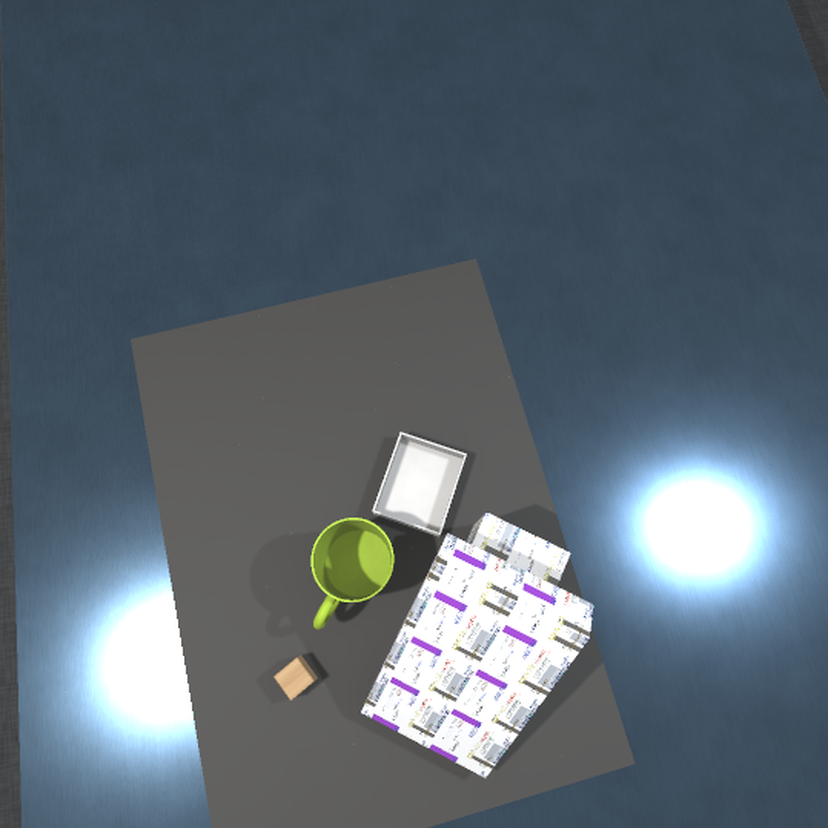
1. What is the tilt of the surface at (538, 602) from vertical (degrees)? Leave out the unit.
48
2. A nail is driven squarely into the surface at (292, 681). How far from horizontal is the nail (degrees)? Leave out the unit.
90
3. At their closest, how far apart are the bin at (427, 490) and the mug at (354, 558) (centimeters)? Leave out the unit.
1.7
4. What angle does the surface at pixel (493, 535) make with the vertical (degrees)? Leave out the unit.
90
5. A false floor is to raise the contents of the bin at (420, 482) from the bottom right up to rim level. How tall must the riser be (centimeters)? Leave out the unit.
2.3
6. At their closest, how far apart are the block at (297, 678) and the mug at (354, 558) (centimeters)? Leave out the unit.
3.8
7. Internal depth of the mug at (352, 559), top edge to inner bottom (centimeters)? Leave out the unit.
8.4
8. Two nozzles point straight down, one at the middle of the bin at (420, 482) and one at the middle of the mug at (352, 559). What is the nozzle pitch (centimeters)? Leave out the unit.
10.6
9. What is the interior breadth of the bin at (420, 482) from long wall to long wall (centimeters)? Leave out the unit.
7.2
